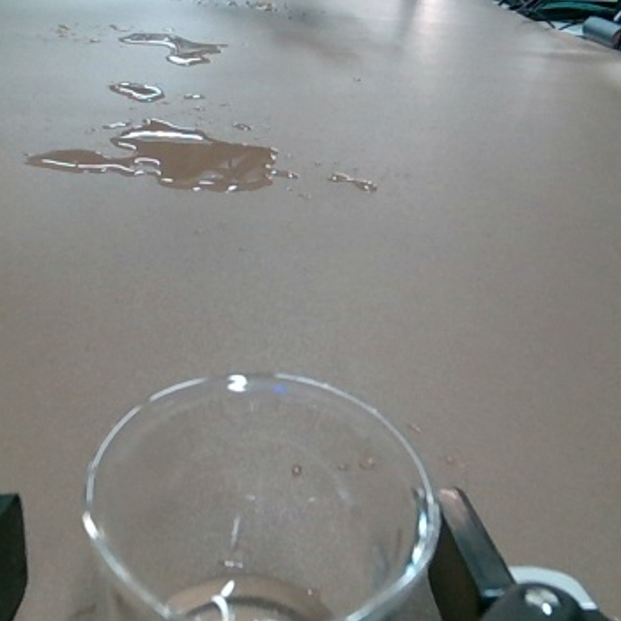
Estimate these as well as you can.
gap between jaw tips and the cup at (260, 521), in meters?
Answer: 0.011
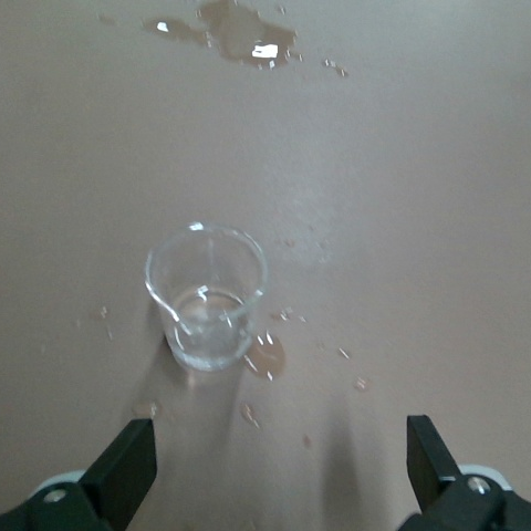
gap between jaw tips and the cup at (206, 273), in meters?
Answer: 0.113
